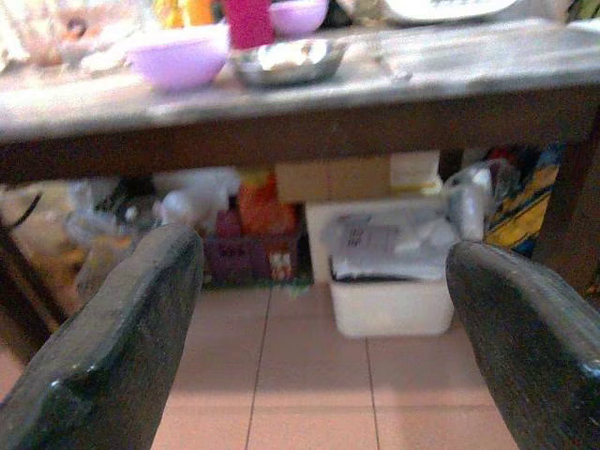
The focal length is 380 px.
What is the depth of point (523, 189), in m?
0.85
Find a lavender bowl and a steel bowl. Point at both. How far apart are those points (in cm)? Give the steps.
Lavender bowl: at (184, 58), depth ≈ 46.8 cm
Steel bowl: at (279, 69), depth ≈ 43.6 cm
Difference across the image ≈ 12.5 cm
Depth difference = 46.8 − 43.6 = 3.2 cm
Distance = √(difference across the image² + depth difference²) = √(12.5² + 3.2²) = 12.9 cm
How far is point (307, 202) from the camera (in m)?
1.06
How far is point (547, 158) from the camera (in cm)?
84.0
